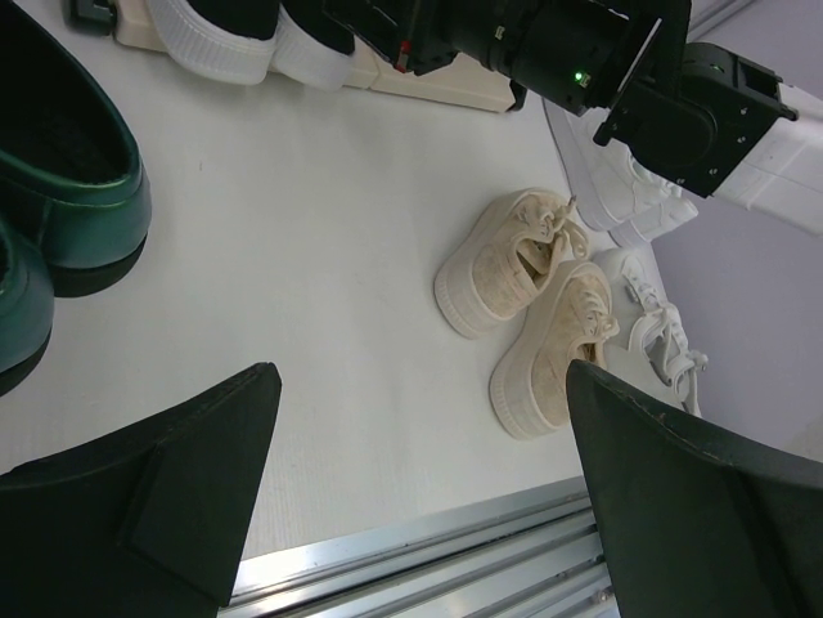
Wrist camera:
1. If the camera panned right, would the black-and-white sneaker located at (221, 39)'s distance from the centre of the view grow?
Yes.
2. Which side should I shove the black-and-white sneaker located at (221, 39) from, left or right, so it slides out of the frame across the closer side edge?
Right.
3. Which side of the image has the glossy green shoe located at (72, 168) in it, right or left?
Left.
